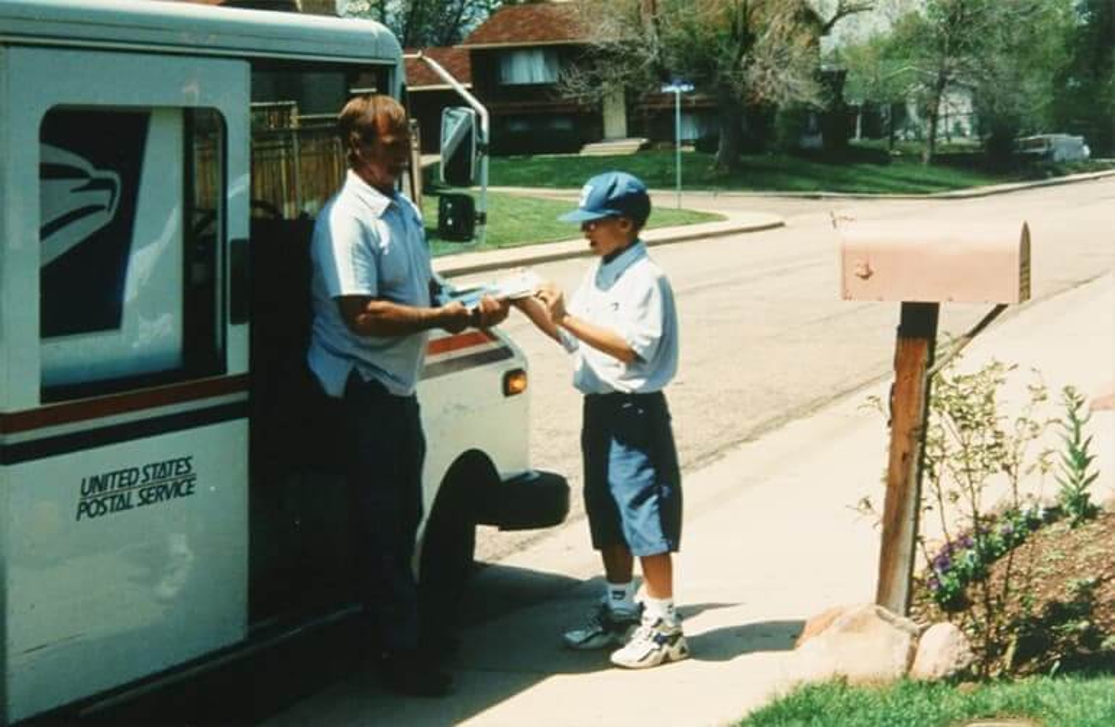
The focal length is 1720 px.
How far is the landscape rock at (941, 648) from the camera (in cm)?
562.5
